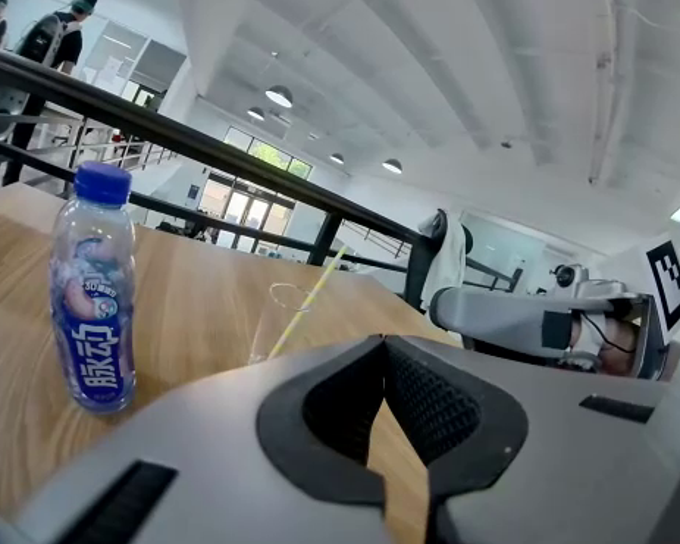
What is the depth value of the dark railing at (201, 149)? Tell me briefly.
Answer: Its depth is about 0.54m.
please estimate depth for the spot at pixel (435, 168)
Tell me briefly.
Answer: About 5.12m.
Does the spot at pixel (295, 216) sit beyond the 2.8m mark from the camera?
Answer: yes
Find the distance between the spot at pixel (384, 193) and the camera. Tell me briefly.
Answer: Estimated at 6.22m.
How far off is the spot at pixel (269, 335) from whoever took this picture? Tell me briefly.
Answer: About 0.28m.
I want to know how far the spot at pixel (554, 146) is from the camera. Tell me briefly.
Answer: I'd estimate 2.54m.
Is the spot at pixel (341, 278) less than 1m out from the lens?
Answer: yes
